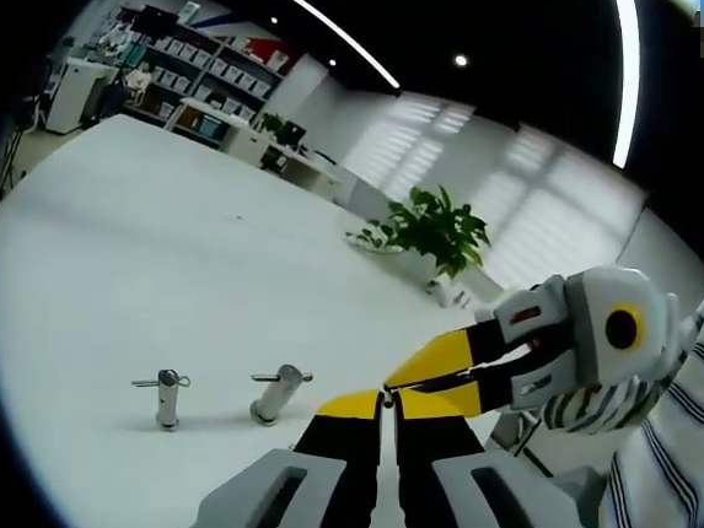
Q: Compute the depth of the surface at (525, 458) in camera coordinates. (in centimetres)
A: 146.2 cm
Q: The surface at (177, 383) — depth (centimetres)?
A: 11.3 cm
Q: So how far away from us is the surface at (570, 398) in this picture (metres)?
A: 0.152 m
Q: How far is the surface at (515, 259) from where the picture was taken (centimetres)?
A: 211.1 cm
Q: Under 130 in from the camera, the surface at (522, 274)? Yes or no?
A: Yes
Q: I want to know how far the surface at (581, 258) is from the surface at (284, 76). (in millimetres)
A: 5505 mm
